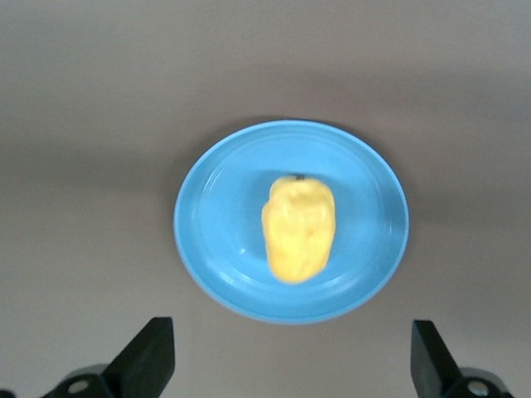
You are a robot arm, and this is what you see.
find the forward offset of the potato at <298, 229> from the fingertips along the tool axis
About 5.6 inches.

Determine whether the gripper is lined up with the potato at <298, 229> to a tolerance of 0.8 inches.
yes

